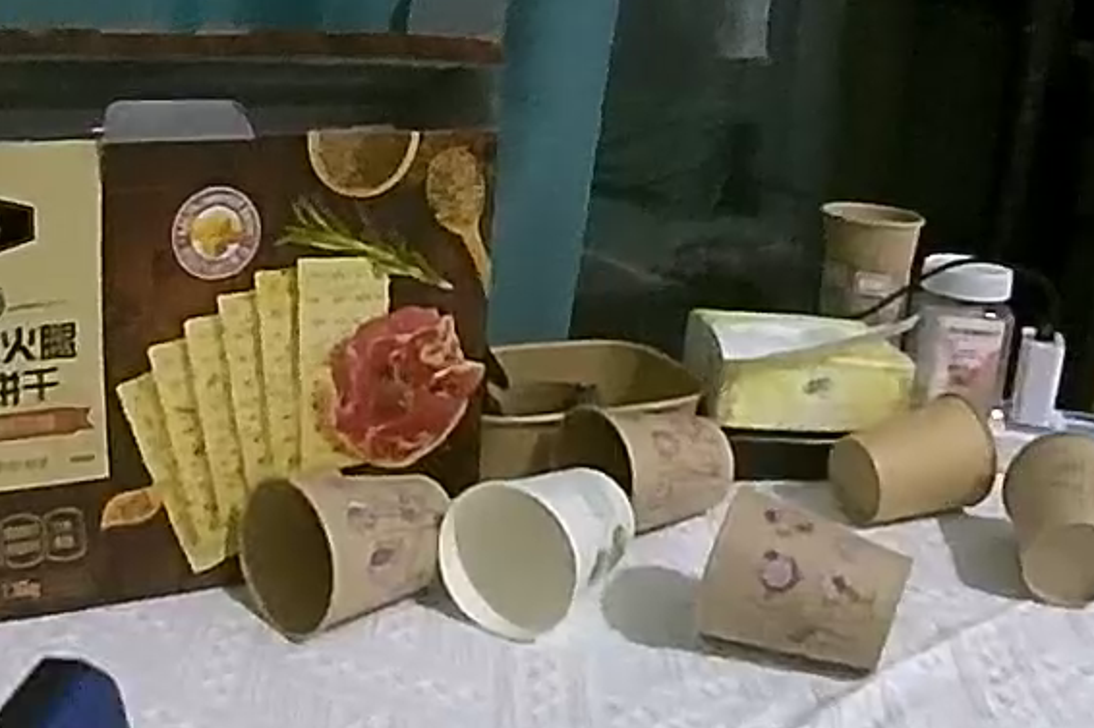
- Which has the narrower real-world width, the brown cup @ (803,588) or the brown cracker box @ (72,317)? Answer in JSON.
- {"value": "brown cup"}
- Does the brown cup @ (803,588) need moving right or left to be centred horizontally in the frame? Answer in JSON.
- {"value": "left"}
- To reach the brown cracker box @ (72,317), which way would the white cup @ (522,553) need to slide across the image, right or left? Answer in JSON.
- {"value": "left"}
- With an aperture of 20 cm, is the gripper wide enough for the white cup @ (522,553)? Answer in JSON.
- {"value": true}
